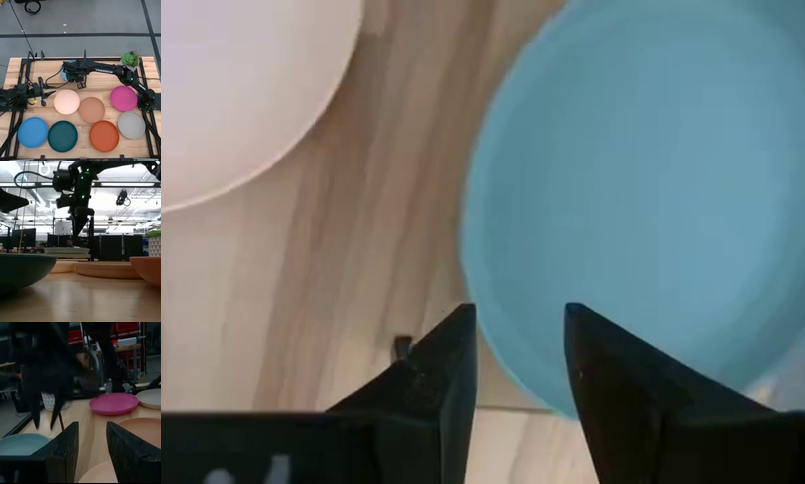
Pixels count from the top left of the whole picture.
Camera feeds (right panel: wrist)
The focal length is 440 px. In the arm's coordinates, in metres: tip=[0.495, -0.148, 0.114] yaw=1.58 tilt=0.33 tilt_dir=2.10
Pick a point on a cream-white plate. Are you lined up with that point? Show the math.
Cream-white plate: pixel (178, 81)
Where the gripper would land: (441, 240)
Offset right in the image ≈ -0.102 m
Offset up in the image ≈ 0.069 m
Image right, in the arm's axes = (cos(yaw), sin(yaw)) = (cos(1.58), sin(1.58)) = (-0.009, 1.000)
Image up, in the arm's axes = (-sin(yaw), cos(yaw)) = (-1.000, -0.009)
Move = offset right × image right + offset up × image up = -0.102 × (-0.009, 1.000) + 0.069 × (-1.000, -0.009) = (-0.068, -0.103) m
Goal = tip + move = (0.495, -0.148) + (-0.068, -0.103) = (0.427, -0.251) m
Length of the move = √((-0.068)² + (-0.103)²) = 0.123 m
Lined up (within 0.02 m)? 0.123 ≥ 0.02, so no
